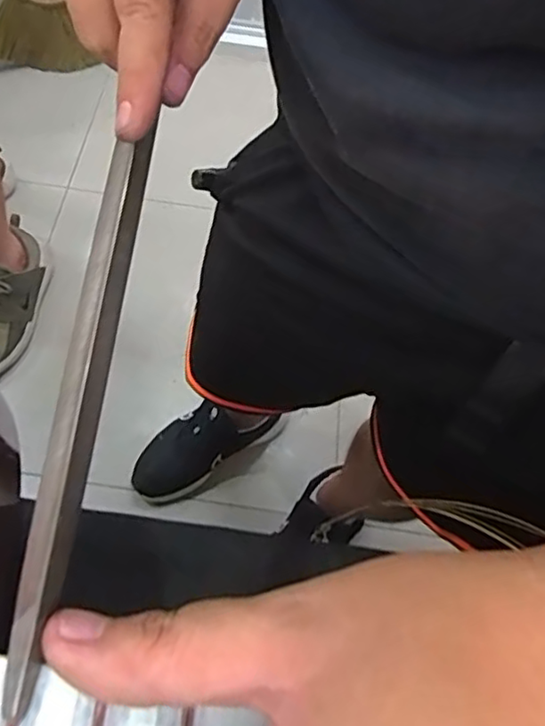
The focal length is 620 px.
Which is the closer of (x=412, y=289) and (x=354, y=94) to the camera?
(x=354, y=94)

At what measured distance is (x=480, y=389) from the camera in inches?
13.14

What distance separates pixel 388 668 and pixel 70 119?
4.809 feet

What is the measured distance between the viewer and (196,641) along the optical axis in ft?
0.481

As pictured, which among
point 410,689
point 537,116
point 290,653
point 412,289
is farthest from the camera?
point 412,289

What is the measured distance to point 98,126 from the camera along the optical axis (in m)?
1.383

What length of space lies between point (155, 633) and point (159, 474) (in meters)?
0.869

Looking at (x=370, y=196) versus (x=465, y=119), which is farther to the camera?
(x=370, y=196)

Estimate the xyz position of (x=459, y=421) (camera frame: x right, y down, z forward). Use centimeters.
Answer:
(10.5, 3.2, 36.7)

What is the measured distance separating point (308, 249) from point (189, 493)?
28.33 inches

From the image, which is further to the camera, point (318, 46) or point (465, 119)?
point (318, 46)

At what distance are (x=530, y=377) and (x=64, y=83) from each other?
4.684ft

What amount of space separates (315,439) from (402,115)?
92.6 cm

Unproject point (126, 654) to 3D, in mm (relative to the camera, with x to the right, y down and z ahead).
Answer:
(-33, 65, 146)

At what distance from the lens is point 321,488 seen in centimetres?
96.6

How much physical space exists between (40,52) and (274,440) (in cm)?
104.5

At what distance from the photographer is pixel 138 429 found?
1.071m

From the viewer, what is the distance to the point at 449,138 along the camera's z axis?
197 millimetres

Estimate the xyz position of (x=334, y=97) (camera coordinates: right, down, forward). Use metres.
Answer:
(0.022, -0.096, 0.218)

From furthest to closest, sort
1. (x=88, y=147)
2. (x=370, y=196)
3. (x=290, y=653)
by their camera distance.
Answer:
1. (x=88, y=147)
2. (x=370, y=196)
3. (x=290, y=653)

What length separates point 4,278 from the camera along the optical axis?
40.81 inches

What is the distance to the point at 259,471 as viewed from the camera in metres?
1.082

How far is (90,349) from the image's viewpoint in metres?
0.177
